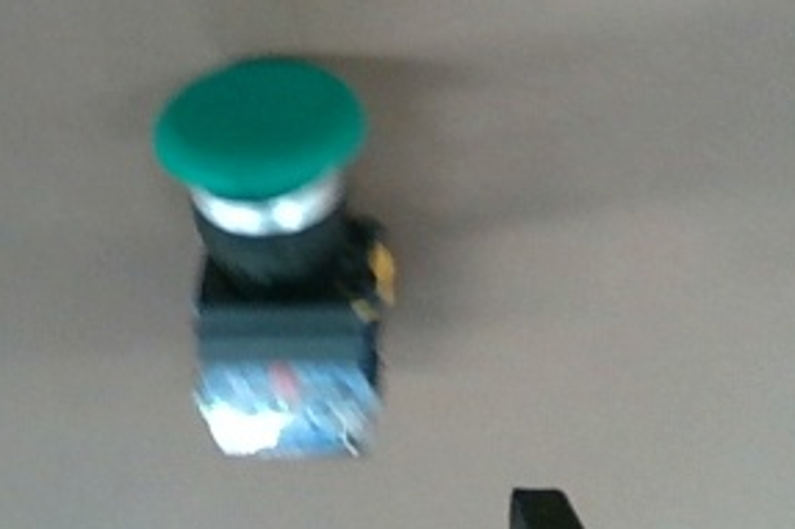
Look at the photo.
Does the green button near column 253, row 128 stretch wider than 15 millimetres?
Yes.
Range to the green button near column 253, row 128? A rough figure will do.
19 centimetres.
